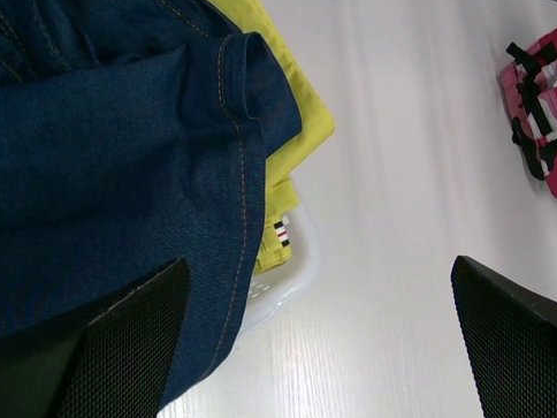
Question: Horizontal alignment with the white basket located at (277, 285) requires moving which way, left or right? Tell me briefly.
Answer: From what I can see, left.

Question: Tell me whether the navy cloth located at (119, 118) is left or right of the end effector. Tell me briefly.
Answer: Left, no doubt.

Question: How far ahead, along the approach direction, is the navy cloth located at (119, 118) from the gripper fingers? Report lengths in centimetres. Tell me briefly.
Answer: Approximately 14.2 centimeters.

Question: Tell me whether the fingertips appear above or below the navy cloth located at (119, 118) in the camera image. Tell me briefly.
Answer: In the camera image, the fingertips are below the navy cloth located at (119, 118).

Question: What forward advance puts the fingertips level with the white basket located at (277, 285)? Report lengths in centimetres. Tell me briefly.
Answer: 9.1 centimeters.

